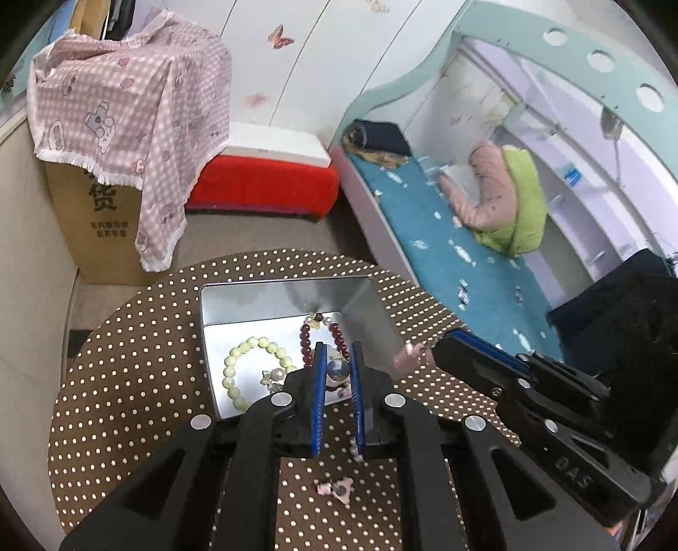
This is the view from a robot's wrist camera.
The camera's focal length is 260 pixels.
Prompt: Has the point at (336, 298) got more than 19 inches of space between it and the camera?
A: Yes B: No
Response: B

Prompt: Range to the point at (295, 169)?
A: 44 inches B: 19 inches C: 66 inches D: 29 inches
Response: A

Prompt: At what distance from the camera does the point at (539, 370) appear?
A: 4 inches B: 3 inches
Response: A

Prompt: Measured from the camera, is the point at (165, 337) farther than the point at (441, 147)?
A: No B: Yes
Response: A

